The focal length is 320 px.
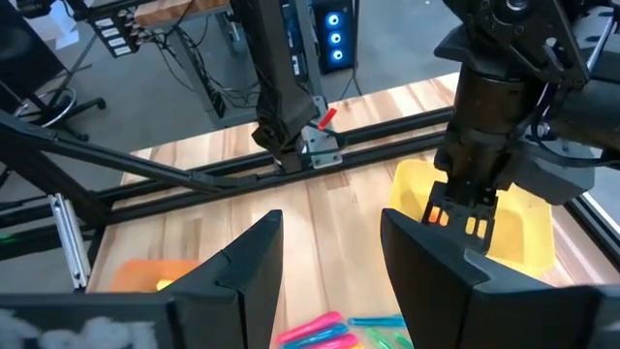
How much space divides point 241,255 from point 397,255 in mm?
48

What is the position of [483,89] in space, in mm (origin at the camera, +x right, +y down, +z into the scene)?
(123, -57, 218)

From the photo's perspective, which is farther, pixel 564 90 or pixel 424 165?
pixel 424 165

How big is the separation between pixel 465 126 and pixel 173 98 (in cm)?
239.7

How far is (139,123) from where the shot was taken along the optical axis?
7.215 ft

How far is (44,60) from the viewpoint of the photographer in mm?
2652

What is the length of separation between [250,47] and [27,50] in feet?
8.164

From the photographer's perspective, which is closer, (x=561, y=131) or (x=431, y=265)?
(x=431, y=265)

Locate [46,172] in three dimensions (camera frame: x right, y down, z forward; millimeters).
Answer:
(-382, 1, 457)

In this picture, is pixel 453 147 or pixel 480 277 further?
pixel 453 147

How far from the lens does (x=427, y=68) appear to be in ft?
6.749

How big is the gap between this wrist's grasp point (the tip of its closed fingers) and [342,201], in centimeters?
40.5

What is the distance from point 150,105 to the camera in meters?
2.317

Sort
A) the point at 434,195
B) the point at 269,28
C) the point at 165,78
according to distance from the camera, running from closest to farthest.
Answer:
the point at 434,195 < the point at 269,28 < the point at 165,78

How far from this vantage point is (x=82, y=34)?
345.9 cm

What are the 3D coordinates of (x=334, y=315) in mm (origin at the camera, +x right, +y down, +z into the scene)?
(34, 182, 397)

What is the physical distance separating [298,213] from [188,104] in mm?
1985

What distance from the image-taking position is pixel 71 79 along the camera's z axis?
9.331ft

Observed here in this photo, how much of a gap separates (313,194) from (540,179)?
326 millimetres

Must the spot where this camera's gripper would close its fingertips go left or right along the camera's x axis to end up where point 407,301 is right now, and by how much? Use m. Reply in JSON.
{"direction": "right", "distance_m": 0.018}

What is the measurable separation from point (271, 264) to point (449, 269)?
0.042 meters

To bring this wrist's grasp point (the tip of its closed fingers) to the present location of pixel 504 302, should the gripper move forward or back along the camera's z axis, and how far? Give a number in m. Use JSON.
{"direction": "back", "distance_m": 0.057}

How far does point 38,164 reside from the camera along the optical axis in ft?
1.458

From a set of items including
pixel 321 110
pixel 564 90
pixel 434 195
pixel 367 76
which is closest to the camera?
pixel 564 90

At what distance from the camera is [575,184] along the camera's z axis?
254 millimetres

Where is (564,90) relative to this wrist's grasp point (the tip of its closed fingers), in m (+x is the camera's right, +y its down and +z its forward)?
(0.148, -0.068, 0.083)

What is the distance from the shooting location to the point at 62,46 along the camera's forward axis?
10.838ft
